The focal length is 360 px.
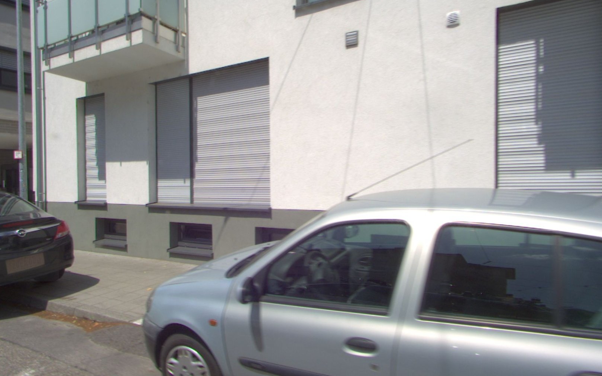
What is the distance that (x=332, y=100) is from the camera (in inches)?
213

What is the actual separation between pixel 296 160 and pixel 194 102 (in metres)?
2.59

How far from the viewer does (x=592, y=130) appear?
13.9ft

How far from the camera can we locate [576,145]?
4.34 m

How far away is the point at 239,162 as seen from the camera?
21.1 feet

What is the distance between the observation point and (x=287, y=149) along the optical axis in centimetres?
578

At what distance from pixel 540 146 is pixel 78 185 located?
8.99 m

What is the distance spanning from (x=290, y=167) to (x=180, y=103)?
2.86 meters

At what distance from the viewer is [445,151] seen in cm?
477

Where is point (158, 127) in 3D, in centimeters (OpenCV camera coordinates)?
(-294, -121, 736)

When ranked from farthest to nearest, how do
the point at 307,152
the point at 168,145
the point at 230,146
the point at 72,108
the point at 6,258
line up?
the point at 72,108 → the point at 168,145 → the point at 230,146 → the point at 307,152 → the point at 6,258

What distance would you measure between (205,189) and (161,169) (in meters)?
1.28

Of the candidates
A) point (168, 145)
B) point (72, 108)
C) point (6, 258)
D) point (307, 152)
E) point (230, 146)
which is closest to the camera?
point (6, 258)

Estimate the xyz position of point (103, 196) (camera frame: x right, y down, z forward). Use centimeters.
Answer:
(-461, 19, 823)

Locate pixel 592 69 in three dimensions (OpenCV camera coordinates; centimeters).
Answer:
(323, -127, 426)

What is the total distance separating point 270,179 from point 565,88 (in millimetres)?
4060

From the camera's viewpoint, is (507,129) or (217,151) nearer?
(507,129)

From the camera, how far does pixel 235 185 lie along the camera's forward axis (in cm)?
647

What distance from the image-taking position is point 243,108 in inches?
252

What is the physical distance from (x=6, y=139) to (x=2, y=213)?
464 inches

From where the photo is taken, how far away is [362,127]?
5.22 meters

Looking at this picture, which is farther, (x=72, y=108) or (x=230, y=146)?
(x=72, y=108)

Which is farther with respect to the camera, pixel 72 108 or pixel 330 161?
pixel 72 108
